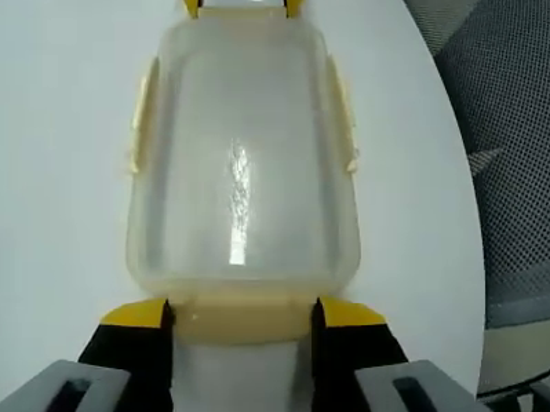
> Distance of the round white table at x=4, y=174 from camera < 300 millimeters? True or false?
True
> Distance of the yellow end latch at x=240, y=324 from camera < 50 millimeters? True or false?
False
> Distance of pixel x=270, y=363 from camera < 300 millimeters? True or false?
True
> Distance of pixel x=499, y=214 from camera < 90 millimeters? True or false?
False
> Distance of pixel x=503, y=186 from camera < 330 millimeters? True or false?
True
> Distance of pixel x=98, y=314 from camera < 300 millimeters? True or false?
True
